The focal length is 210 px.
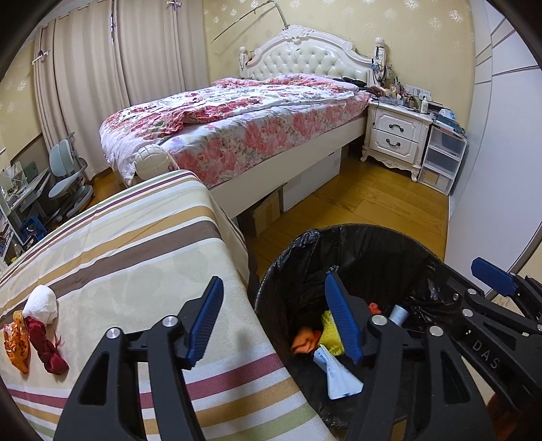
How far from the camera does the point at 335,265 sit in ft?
0.948

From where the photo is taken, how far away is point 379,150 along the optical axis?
1.463m

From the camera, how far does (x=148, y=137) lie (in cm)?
48.5

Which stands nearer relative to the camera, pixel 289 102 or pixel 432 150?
pixel 289 102

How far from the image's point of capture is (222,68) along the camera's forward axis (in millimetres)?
2442

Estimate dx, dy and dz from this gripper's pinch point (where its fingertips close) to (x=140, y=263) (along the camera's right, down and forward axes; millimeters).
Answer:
(-131, 0, 41)

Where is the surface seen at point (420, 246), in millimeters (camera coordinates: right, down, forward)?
(214, 27, 247)

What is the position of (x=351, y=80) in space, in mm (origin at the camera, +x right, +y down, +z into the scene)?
(663, -1251, 1348)

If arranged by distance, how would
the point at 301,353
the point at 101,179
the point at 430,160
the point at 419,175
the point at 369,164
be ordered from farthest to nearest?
the point at 101,179, the point at 369,164, the point at 419,175, the point at 430,160, the point at 301,353

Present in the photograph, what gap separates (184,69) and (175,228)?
3.097m

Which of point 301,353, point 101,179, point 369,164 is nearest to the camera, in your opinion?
point 301,353

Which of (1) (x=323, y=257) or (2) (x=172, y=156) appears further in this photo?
(2) (x=172, y=156)

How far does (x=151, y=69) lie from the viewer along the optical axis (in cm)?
171.2

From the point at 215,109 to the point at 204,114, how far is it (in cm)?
5.7

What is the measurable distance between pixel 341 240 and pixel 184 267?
0.214m

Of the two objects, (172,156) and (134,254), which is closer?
(134,254)

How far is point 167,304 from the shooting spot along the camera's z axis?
5.56 inches

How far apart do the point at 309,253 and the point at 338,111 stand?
1.111 m

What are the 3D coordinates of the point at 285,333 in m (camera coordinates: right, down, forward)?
(0.015, 0.141, 0.253)

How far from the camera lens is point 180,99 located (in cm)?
154.5

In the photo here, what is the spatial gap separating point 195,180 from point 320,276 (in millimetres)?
230

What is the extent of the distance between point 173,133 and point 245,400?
65.0 cm

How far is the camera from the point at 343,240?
0.288 meters

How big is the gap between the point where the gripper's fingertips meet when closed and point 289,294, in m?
0.144

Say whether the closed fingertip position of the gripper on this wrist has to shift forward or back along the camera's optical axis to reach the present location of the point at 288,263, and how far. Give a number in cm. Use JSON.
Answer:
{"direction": "forward", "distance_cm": 12.8}

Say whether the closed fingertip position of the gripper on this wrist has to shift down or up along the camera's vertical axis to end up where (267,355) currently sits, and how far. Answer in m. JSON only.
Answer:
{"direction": "down", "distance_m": 0.048}

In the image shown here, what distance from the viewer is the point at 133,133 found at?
0.492m
